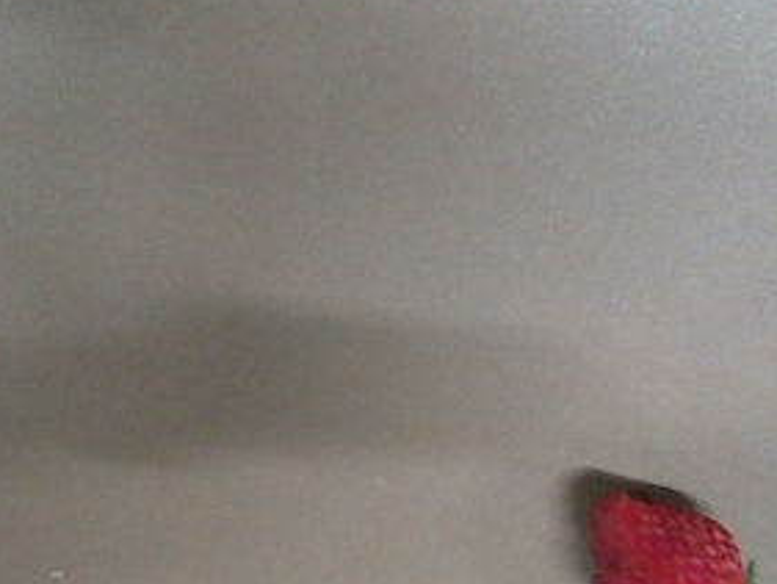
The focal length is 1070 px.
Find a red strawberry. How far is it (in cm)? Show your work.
Position in the image: (673, 579)
Endpoints: (595, 577), (743, 558)
Size in the image = √((743 − 595)² + (577 − 558)²) = 149 px
Real size ≈ 3.1 cm
Distance from the camera = focal length × real size ÷ size in the image = 1070 × 3.1 ÷ 149 = 22.3 cm
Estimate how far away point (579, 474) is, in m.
0.236
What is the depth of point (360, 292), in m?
0.226
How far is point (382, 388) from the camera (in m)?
0.233
